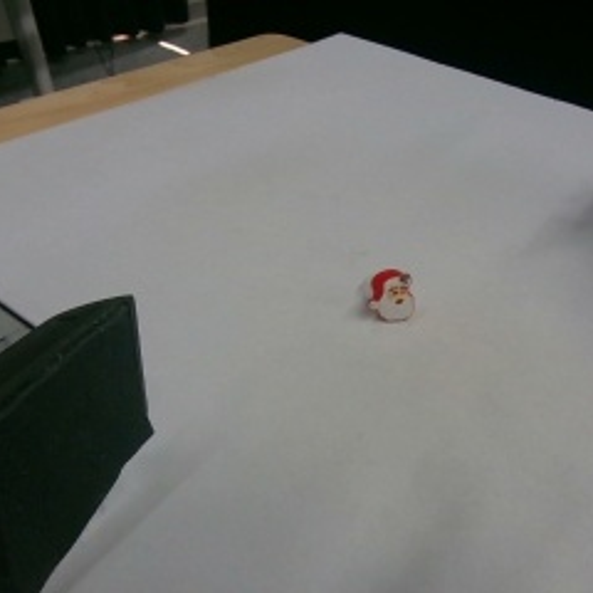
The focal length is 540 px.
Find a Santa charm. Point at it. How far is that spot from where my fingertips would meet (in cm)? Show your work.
Where the fingertips would meet: pixel (401, 332), depth: about 11.4 cm
Santa charm: pixel (389, 297), depth: about 25.6 cm
Ahead = object depth - fingertip depth = 25.6 - 11.4 = 14.2 cm
Right of the fingertips: about 0.6 cm
Down from the fingertips: about -0.7 cm
Total distance = sqrt(ahead^2 + right^2 + down^2) = sqrt(14.2^2 + 0.6^2 + (-0.7)^2) = 14.2 cm
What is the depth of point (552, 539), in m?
0.19
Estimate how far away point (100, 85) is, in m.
0.47
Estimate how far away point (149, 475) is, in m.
0.19
